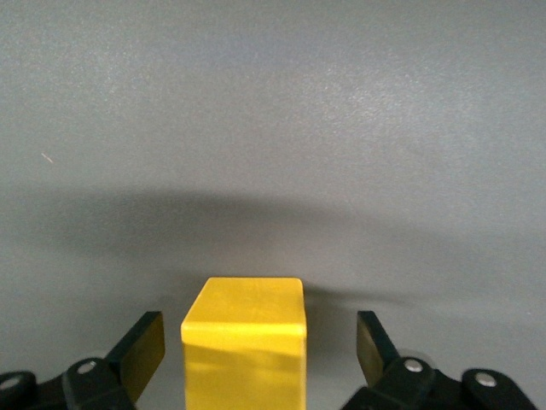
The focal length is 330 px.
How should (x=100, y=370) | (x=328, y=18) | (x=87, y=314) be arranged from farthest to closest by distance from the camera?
(x=87, y=314), (x=328, y=18), (x=100, y=370)

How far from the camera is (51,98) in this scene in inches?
6.32

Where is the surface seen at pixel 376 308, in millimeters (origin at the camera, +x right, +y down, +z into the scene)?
(54, 55, 176)

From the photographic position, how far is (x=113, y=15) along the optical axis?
0.15 metres

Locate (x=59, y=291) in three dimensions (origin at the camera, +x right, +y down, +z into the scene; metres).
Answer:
(-0.116, 0.046, 0.175)

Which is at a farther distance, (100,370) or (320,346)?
(320,346)

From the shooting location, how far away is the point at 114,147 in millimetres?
164

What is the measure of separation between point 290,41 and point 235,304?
124mm

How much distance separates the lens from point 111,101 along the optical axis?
0.16 metres

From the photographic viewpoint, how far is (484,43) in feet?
0.51

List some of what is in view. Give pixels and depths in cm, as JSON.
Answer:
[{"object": "block", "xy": [246, 342], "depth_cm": 12.4}]

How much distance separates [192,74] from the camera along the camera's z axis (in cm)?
15.9

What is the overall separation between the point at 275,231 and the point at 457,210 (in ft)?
0.31

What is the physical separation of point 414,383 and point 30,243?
188 mm

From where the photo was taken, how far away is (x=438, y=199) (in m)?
0.17

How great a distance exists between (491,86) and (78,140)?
8.08 inches

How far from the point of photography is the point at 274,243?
0.17m

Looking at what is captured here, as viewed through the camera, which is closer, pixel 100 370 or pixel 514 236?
pixel 100 370
